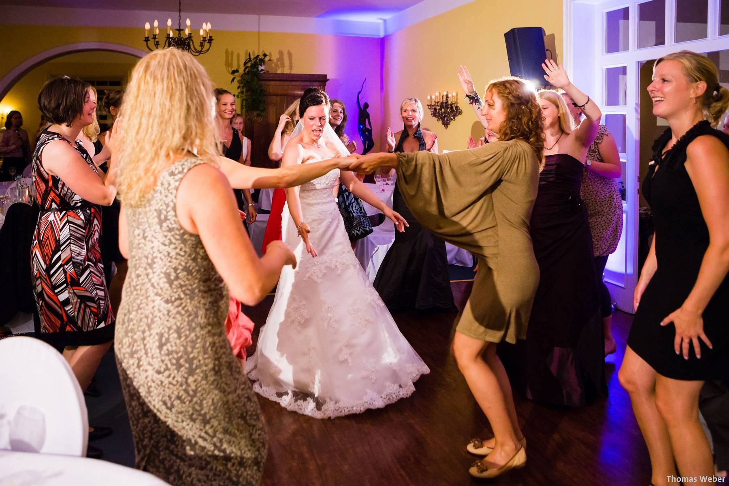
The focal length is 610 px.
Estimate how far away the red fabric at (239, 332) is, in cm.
187.5
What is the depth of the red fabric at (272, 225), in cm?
353.7
